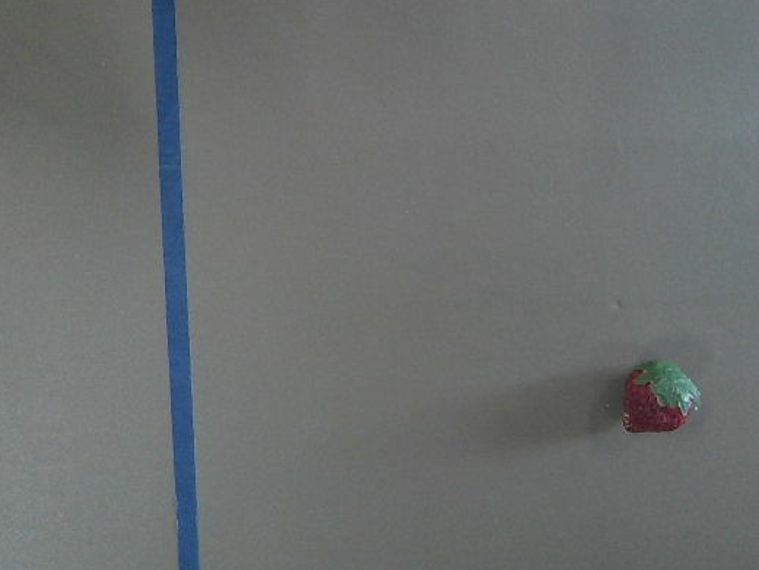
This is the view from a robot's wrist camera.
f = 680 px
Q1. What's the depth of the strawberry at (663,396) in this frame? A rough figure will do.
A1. ~0.30 m

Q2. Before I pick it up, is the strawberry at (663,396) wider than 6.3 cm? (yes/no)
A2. no

